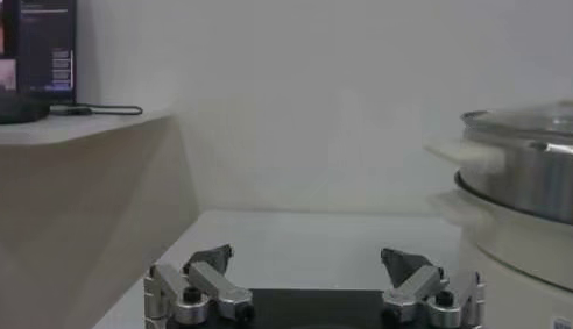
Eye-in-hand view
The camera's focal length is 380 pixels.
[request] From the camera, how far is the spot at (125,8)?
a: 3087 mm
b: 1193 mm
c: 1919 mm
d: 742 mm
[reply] d
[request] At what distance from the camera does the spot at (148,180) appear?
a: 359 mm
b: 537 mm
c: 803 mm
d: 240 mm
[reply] c
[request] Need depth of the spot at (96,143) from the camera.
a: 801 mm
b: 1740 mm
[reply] a
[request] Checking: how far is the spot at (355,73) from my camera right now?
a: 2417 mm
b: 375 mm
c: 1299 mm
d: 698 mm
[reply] d
